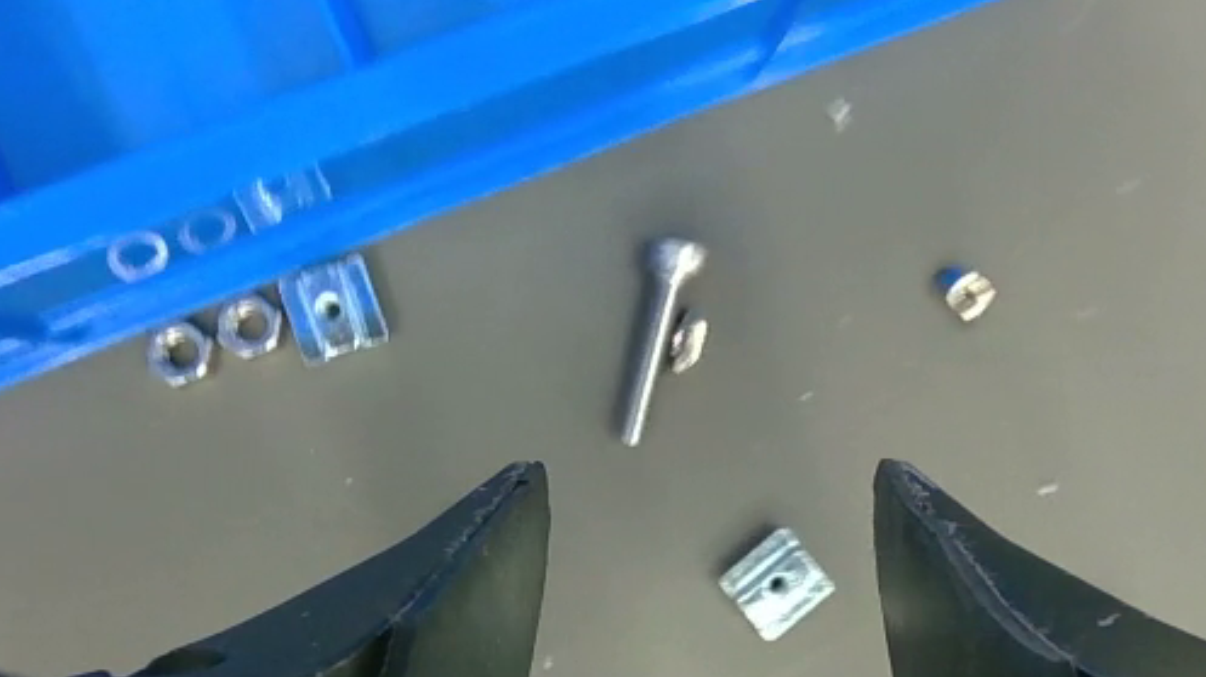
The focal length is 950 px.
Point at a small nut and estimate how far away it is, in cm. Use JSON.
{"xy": [248, 326], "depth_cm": 21.3}
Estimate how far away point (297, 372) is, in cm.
21.4
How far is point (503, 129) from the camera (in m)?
0.185
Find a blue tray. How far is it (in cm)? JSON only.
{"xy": [243, 27], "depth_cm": 20.9}
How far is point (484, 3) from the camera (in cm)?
21.6
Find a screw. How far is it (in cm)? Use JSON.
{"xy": [675, 258], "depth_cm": 22.1}
